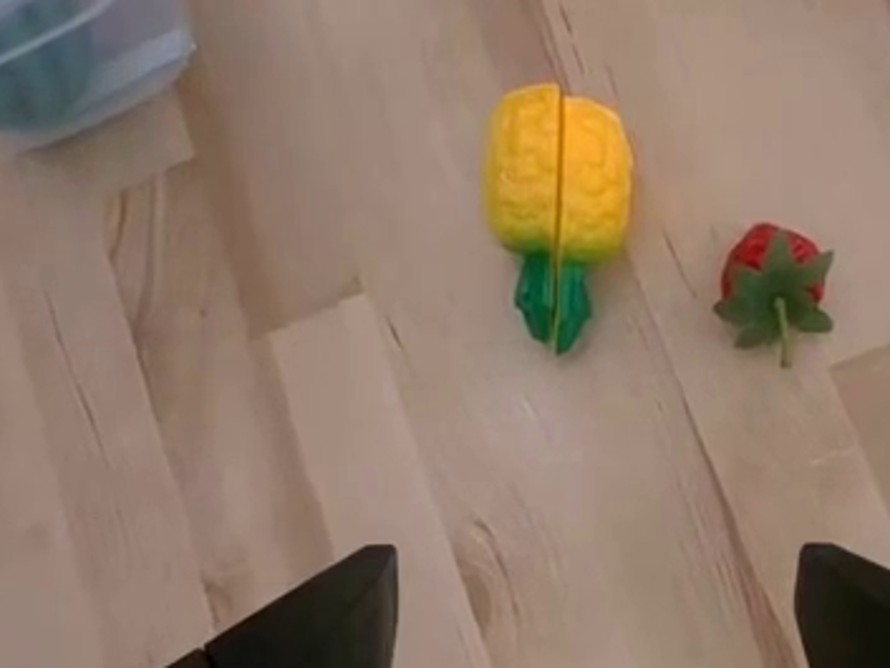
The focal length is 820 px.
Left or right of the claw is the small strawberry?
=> right
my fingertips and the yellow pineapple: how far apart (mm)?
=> 166 mm
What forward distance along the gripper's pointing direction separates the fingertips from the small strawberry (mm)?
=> 151 mm
